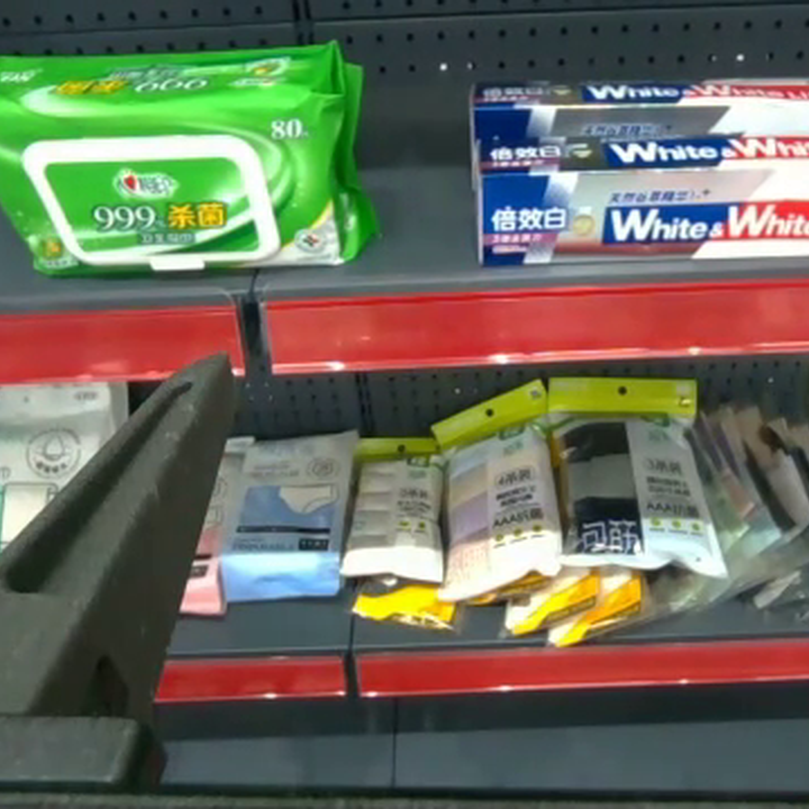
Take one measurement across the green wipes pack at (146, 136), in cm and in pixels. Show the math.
Real size ~ 11.1 cm
Edge pixels: (143, 55), (151, 268)
Apparent size = sqrt((151 - 143)**2 + (268 - 55)**2) = 213 px
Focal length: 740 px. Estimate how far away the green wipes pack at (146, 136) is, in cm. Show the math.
Distance = focal length * real size / apparent size = 740 * 11.1 / 213 = 38.6 cm
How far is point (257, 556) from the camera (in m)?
0.732
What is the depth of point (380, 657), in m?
0.703
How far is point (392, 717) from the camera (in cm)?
99.0
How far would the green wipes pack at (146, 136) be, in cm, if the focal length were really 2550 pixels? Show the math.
Distance = focal length * real size / apparent size = 2550 * 11.1 / 213 = 132.9 cm
